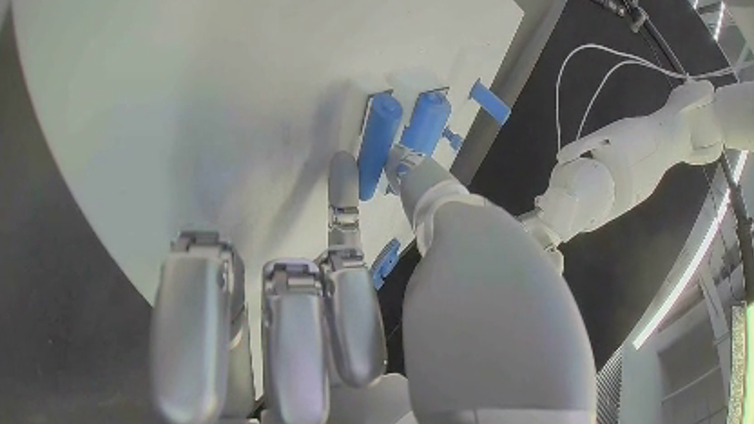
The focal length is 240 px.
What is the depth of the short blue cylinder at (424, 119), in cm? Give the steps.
True span: about 1.9 cm
Edges: (412, 115), (443, 127)
Span in the image = sqrt((443 - 412)^2 + (127 - 115)^2) = 33 px
Depth = focal length * true span / span in the image = 240 * 1.9 / 33 = 13.8 cm
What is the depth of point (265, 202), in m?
0.11
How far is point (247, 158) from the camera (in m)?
0.08
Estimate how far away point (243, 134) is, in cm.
7.7
